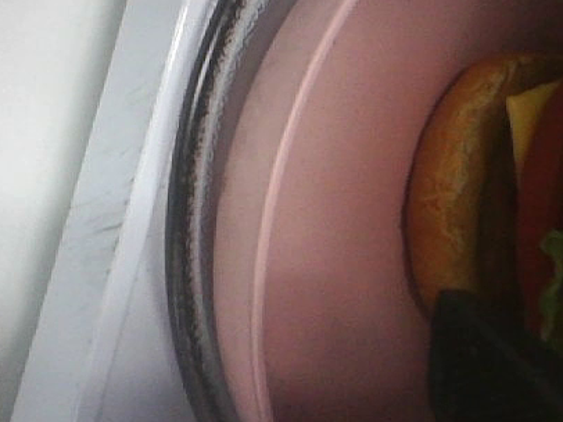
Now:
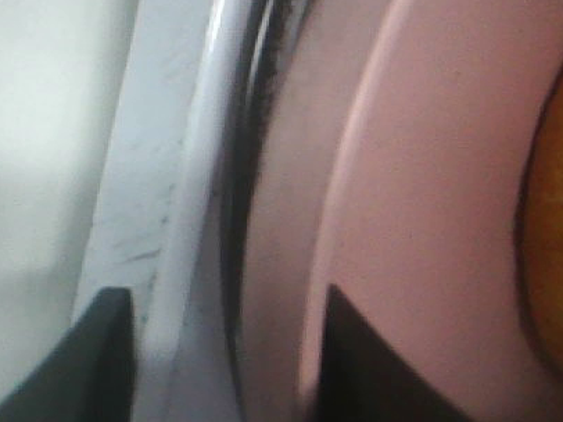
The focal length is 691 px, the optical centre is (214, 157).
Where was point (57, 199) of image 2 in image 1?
[45, 193]
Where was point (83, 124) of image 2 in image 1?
[68, 135]
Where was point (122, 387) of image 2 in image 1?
on the gripper
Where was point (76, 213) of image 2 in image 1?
[59, 205]
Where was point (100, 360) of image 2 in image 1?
on the gripper
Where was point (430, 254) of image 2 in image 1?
[330, 241]
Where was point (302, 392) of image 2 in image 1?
moved
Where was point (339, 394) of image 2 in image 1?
on the gripper
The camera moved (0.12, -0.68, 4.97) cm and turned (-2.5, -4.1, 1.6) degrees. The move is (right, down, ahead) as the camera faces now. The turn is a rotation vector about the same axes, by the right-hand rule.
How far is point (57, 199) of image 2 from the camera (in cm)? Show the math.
Same point in image 1: (45, 193)
Lens distortion: small
With the camera's turn undone = (45, 193) rotated by (2.5, 4.1, -1.6) degrees = (97, 166)
Disparity in x = 97 − 57 = 40 px
Pixels from centre = 97 − 214 = -117 px
Depth = (focal length × move right − pixels from centre × move ahead) / disparity = (691 × 0.12 − (-117) × 4.97) / 40 = (82.92 − (-581.49)) / 40 = 664.41 / 40 = 16.6 cm
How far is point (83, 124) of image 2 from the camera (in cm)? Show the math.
Same point in image 1: (68, 135)
Lens distortion: small
With the camera's turn undone = (68, 135) rotated by (2.5, 4.1, -1.6) degrees = (118, 109)
Disparity in x = 118 − 83 = 35 px
Pixels from centre = 118 − 214 = -96 px
Depth = (focal length × move right − pixels from centre × move ahead) / disparity = (691 × 0.12 − (-96) × 4.97) / 35 = (82.92 − (-477.12)) / 35 = 560.04 / 35 = 16.0 cm
